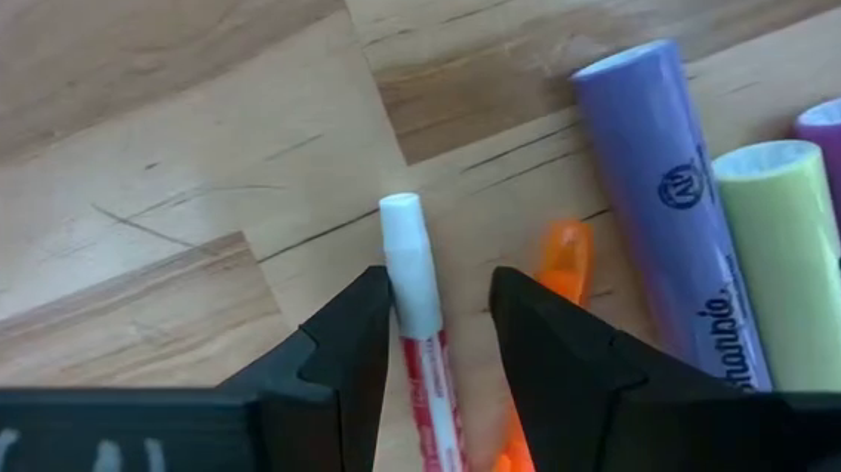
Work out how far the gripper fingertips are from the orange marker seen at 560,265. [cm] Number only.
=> 2.5
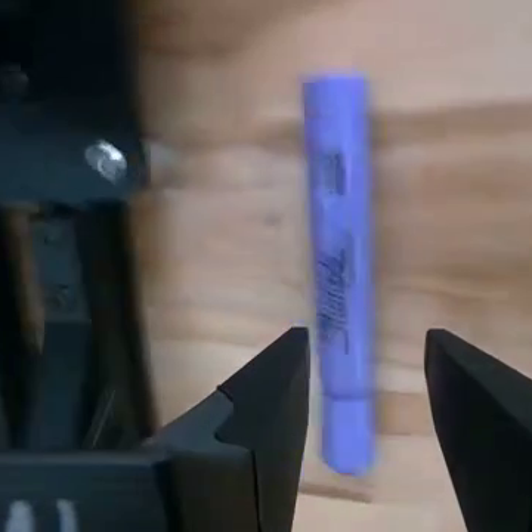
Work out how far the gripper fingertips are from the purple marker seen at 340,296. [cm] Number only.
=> 3.1
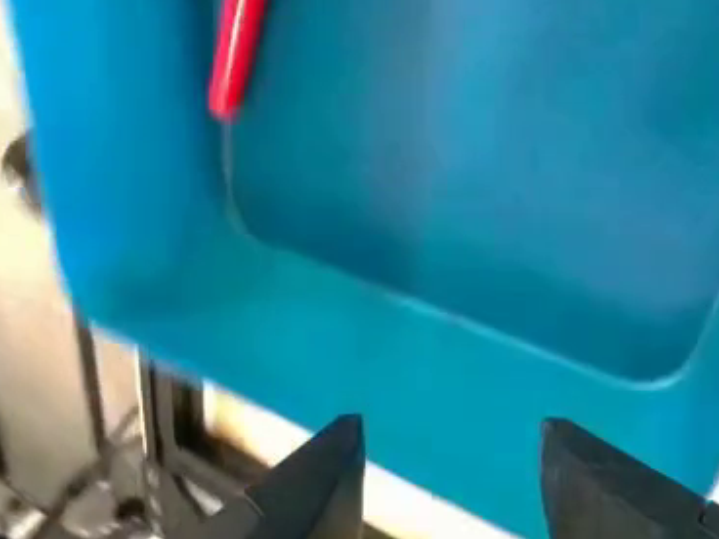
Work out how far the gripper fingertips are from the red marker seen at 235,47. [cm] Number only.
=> 15.4
